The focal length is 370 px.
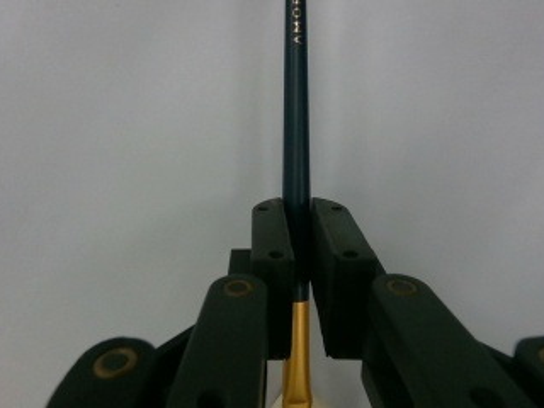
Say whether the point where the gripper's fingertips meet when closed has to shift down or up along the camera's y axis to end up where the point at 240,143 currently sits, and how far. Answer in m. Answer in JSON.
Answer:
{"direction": "up", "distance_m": 0.026}

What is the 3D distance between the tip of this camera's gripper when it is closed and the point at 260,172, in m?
0.022

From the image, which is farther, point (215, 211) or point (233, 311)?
point (215, 211)

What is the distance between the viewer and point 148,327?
120mm

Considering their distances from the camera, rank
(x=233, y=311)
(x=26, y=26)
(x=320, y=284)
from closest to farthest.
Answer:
1. (x=233, y=311)
2. (x=320, y=284)
3. (x=26, y=26)

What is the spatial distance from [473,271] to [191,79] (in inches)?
4.46

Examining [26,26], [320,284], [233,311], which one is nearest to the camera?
[233,311]

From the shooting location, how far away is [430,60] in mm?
121

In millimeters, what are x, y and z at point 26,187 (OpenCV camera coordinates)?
(-80, -5, 117)

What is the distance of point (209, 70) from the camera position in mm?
118

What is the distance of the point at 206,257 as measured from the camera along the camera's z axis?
0.394 feet

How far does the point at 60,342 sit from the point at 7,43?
98 millimetres

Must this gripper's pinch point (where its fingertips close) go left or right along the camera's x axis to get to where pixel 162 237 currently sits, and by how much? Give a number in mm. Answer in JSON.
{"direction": "left", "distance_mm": 44}

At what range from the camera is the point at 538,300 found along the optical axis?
0.126 meters

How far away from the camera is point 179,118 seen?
0.388 ft

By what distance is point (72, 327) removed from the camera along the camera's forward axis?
0.390ft

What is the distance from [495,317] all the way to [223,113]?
0.375ft

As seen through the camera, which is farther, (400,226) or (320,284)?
(400,226)

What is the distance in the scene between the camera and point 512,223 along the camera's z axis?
12.5 cm

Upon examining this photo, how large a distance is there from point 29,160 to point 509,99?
0.158 meters

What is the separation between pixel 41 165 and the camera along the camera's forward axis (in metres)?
0.117

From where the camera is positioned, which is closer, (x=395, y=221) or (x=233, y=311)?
(x=233, y=311)

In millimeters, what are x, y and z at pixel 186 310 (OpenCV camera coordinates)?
(-28, 35, 121)

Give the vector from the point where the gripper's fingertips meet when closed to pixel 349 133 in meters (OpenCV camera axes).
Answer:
(0.017, -0.030, 0.008)

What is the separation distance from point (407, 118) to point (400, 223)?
3.5 centimetres

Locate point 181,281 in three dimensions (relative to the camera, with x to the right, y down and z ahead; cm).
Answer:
(-3.0, 2.5, 12.0)

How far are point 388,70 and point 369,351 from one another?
3.52 inches
